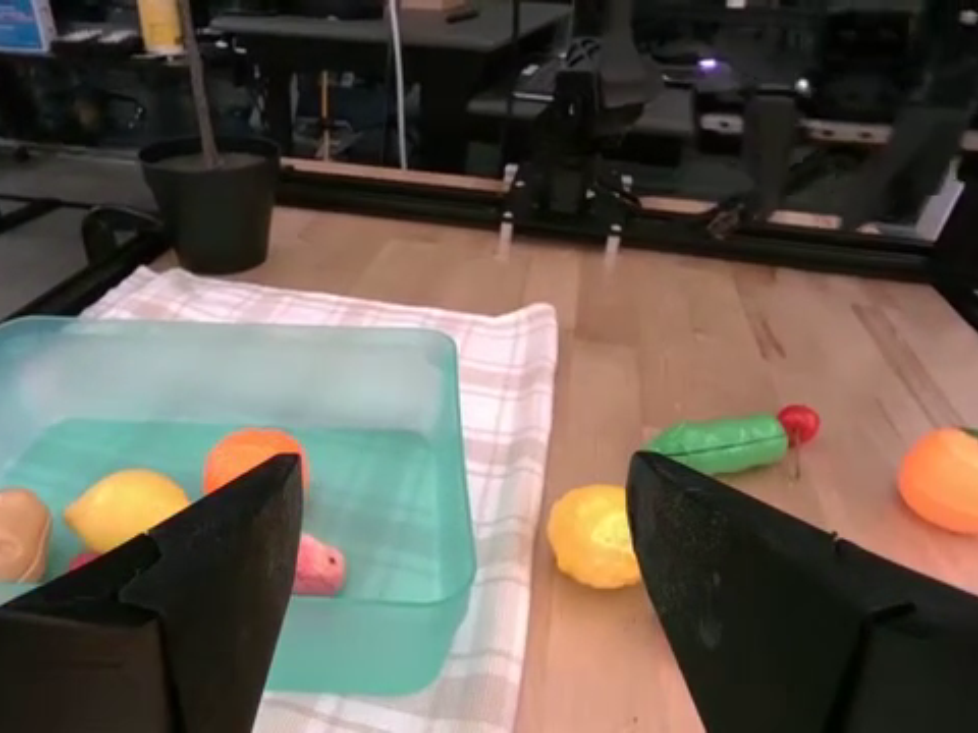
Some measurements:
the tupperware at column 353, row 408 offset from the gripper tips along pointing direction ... 271 millimetres
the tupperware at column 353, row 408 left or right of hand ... left
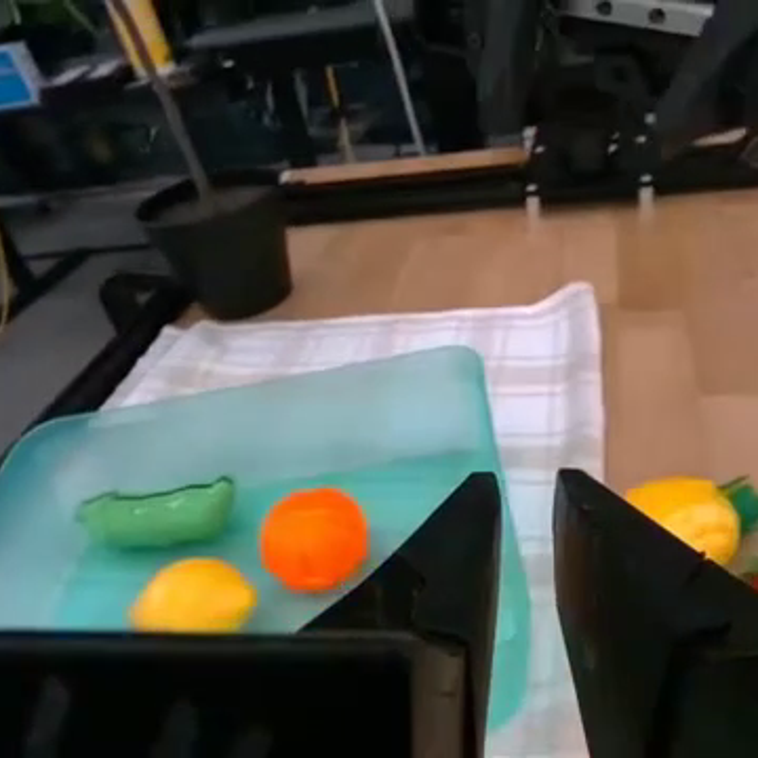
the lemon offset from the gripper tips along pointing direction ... 151 millimetres
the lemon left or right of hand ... left
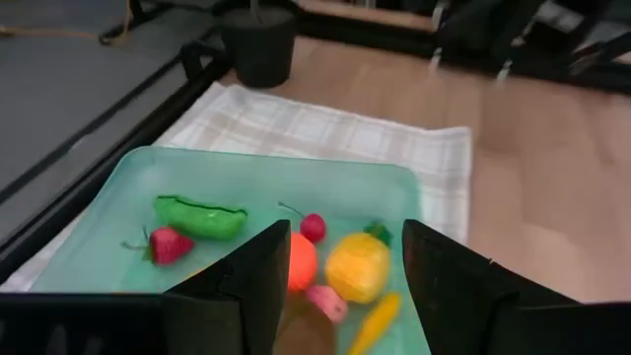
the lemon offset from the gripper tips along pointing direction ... 105 millimetres
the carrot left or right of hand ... right
